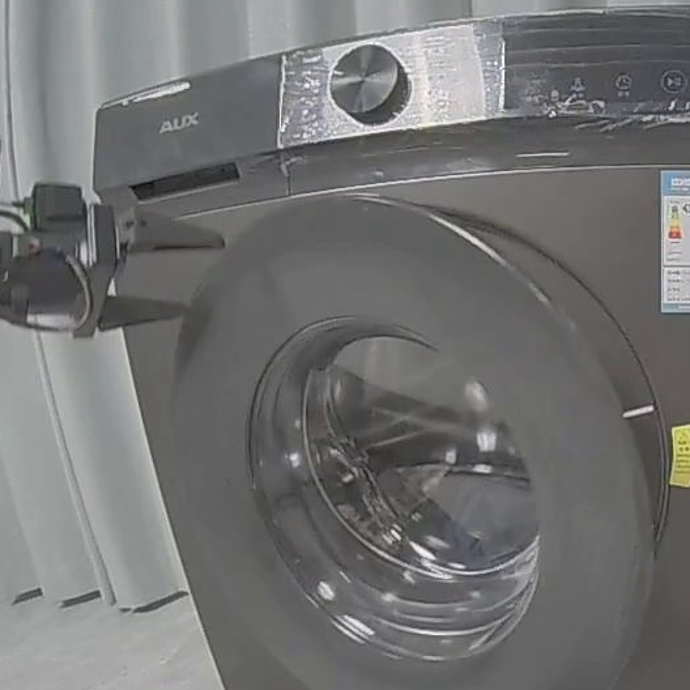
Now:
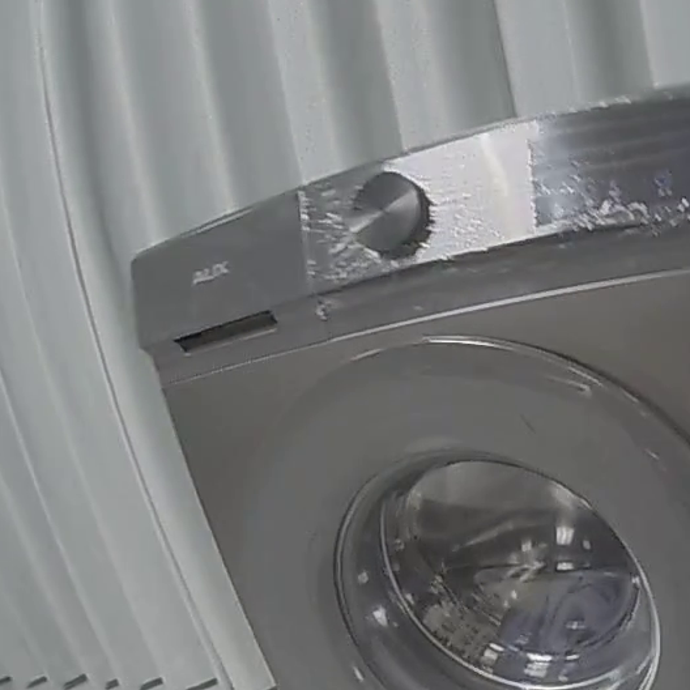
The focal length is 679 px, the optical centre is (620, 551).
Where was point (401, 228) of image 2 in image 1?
[377, 96]
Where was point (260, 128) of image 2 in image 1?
[218, 27]
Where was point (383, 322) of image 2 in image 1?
[343, 183]
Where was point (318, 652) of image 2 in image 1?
[229, 521]
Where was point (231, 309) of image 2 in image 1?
[194, 160]
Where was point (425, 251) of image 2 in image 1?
[396, 120]
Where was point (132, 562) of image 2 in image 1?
[23, 460]
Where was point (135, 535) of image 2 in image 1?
[29, 431]
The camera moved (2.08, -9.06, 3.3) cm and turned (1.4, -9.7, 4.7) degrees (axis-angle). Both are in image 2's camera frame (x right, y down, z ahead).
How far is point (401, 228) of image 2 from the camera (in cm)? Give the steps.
Match in image 1: (377, 96)
Lens distortion: too large to triangulate
Depth ~ 44.0 cm
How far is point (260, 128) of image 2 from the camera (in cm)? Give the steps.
Match in image 1: (218, 27)
Lens distortion: too large to triangulate
Depth ~ 92.4 cm
